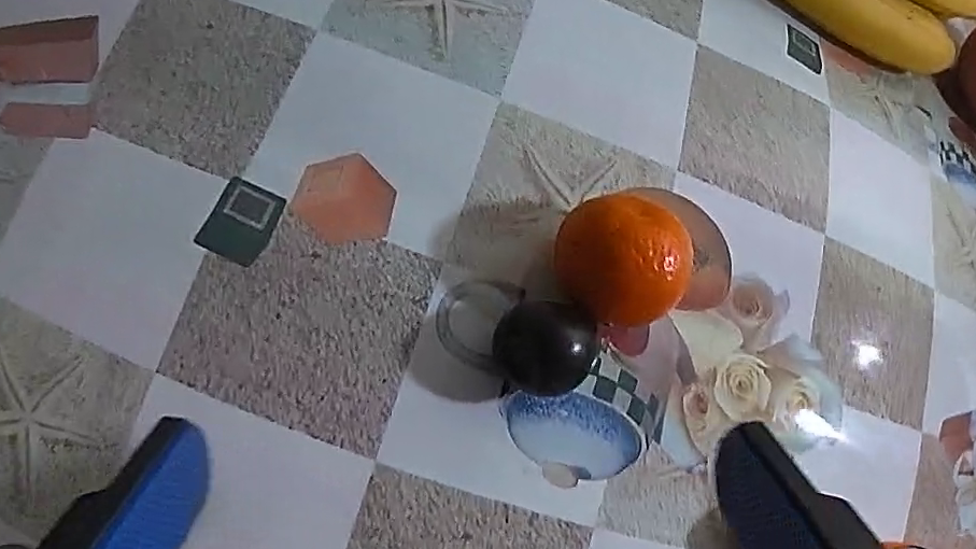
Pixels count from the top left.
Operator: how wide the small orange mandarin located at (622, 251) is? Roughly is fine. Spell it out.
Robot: forty millimetres
